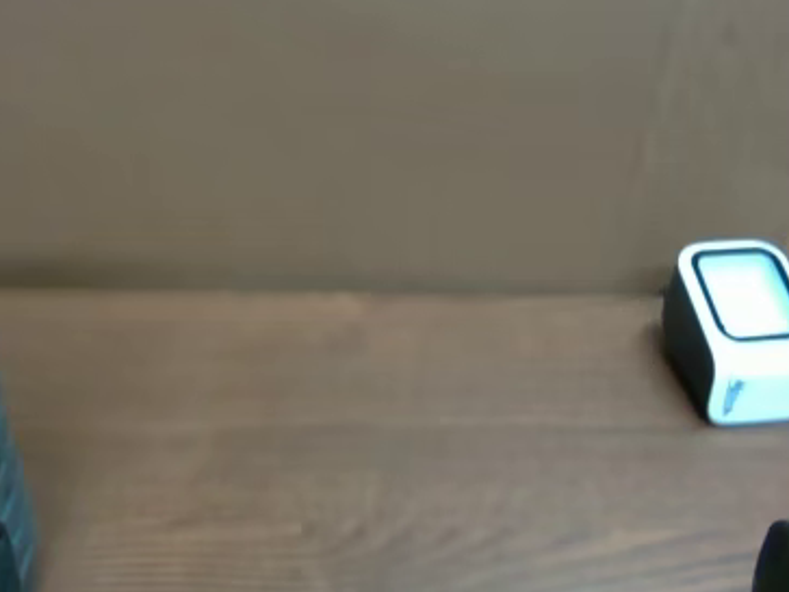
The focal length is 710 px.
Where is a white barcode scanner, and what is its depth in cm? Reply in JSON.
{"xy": [748, 350], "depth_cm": 49.7}
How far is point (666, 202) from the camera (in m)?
0.591
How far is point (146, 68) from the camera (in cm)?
54.4
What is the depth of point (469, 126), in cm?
56.0
